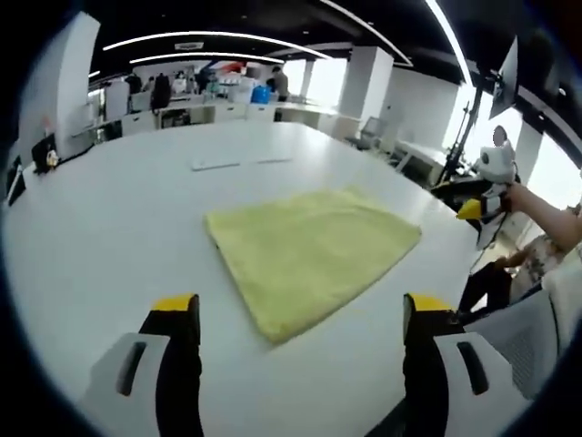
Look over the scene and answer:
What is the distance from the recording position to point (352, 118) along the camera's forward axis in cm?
317.7

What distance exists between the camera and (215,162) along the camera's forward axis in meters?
0.473

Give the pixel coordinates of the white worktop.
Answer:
(118, 228)

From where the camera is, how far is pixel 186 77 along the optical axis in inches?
144.78

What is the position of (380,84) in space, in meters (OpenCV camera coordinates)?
(1.768, -2.874, 3.216)

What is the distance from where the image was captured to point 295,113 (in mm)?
2832

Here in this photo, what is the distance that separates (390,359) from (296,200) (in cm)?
32.0

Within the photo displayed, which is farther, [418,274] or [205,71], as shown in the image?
[205,71]

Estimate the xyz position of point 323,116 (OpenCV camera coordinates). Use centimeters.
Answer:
(38.3, -159.6, 281.0)

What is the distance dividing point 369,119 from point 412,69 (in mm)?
2293

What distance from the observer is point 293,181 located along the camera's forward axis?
1.512 feet

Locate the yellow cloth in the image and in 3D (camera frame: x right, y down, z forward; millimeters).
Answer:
[309,257], at (15, 60, 278)

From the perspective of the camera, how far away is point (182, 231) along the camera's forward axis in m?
0.264

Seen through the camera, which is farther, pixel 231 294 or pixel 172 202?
pixel 172 202

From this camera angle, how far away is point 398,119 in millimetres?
3789

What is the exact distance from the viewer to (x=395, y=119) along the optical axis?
386.1 centimetres

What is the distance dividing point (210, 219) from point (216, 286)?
12.6cm

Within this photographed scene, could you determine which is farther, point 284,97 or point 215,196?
point 284,97

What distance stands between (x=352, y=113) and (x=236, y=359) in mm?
4383
